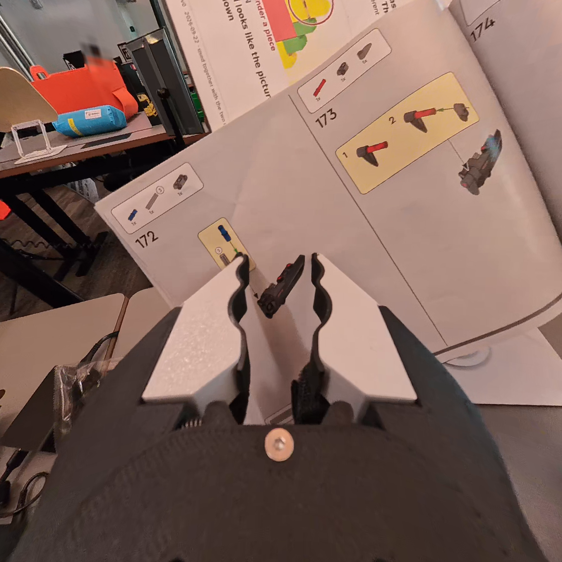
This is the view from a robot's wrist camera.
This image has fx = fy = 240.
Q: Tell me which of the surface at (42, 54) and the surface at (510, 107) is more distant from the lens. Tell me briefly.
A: The farther one is the surface at (42, 54).
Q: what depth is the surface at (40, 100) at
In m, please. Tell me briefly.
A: Roughly 1.149 m from the viewpoint.
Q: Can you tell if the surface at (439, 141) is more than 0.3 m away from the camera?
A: nope
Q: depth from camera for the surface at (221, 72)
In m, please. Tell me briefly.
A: 0.147 m, roughly.
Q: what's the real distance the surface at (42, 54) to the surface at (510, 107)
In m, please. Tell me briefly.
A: I get 8.249 m.
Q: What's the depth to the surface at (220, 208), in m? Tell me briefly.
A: Depth: 0.142 m.
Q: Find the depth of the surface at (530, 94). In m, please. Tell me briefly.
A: It's roughly 0.144 m from the lens.
